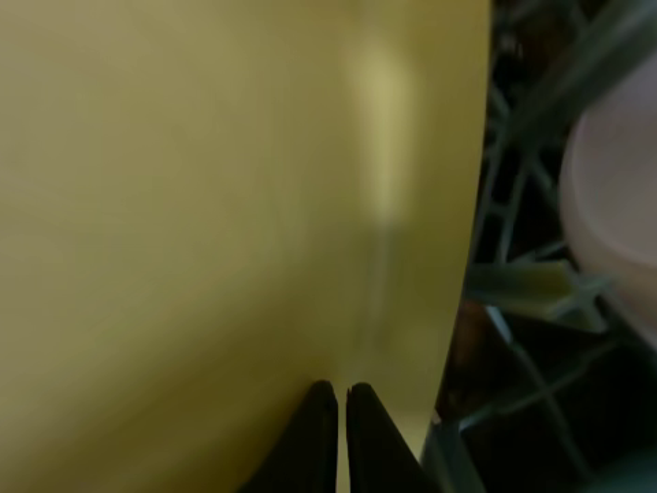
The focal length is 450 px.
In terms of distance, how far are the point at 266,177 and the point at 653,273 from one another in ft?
0.289

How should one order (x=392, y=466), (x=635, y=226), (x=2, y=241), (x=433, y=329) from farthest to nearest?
(x=433, y=329)
(x=2, y=241)
(x=635, y=226)
(x=392, y=466)

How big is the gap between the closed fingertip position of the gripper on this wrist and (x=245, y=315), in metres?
0.035

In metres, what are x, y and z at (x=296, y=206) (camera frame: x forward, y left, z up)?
(0.119, 0.009, 0.011)

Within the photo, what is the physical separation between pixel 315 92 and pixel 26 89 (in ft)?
0.225

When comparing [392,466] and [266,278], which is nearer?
[392,466]

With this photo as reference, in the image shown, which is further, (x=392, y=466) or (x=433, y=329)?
(x=433, y=329)

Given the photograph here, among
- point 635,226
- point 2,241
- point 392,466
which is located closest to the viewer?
point 392,466

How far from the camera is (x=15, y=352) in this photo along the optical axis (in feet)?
0.339

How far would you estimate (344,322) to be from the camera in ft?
0.392

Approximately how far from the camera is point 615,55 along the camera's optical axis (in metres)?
0.089

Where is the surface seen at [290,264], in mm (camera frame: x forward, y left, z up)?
(118, 10, -5)

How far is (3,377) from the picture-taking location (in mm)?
102

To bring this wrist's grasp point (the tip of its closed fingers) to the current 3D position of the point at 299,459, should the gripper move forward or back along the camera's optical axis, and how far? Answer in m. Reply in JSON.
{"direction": "back", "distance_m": 0.033}

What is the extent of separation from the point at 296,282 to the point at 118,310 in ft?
0.145

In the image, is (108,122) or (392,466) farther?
(108,122)

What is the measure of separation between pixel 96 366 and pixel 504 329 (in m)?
0.121

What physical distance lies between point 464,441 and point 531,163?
9.7 cm

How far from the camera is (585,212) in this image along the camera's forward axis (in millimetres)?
97

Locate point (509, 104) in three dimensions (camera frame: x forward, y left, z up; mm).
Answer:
(154, -64, 50)

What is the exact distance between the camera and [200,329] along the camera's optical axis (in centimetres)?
11.3

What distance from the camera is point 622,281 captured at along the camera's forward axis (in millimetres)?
85

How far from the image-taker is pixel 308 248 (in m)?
0.119

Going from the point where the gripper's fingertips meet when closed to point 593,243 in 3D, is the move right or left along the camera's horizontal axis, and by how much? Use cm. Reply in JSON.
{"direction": "right", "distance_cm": 5.5}

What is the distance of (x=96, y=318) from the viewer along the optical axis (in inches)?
4.28

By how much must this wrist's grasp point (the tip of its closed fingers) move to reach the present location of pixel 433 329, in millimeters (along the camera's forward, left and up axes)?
(31, -28, 10)

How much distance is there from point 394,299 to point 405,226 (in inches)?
0.82
